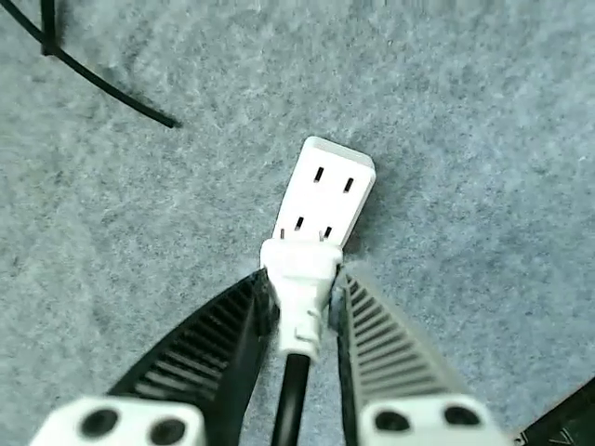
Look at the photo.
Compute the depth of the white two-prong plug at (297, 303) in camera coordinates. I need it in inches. Around 4.8 inches.
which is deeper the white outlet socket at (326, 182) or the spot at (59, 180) The spot at (59, 180).
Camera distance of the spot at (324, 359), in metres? Around 0.214 metres.
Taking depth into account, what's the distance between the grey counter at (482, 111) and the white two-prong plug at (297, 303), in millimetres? Around 109 millimetres.
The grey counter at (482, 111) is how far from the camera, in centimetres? Around 16.6 centimetres.
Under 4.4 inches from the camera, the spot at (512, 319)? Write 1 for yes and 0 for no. 0
